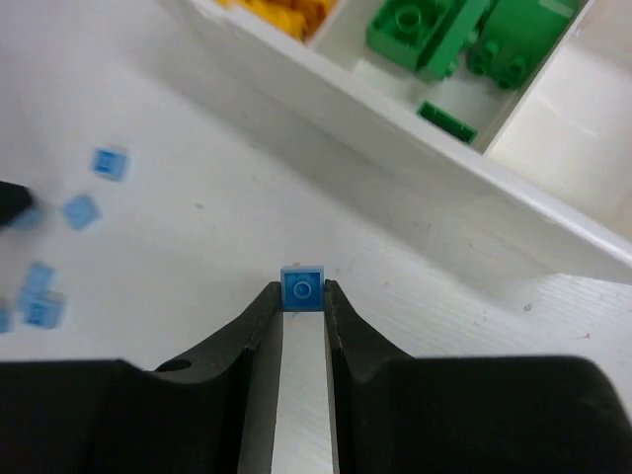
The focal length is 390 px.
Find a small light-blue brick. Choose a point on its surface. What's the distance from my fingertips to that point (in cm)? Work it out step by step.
Where the fingertips would meet: pixel (304, 290), depth ≈ 14.9 cm
Small light-blue brick: pixel (109, 163), depth ≈ 23.8 cm
Ahead = object depth - fingertip depth = 23.8 - 14.9 = 8.9 cm
Right of the fingertips ≈ -12.3 cm
Down from the fingertips ≈ -6.6 cm
Straight-line distance = √(ahead² + right² + down²) = √(8.9² + (-12.3)² + (-6.6)²) = 16.6 cm
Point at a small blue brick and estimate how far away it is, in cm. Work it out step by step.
Position in the image: (301, 281)
Opposite edges: (302, 267), (302, 311)
Apparent size = 311 - 267 = 44 px
Real size ≈ 1.7 cm
Depth = focal length × real size / apparent size = 390 × 1.7 / 44 = 15.1 cm
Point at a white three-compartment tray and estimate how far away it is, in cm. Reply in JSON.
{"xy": [578, 222], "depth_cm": 12.1}
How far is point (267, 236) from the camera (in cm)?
23.1
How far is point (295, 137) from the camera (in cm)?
23.4
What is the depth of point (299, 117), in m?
0.23
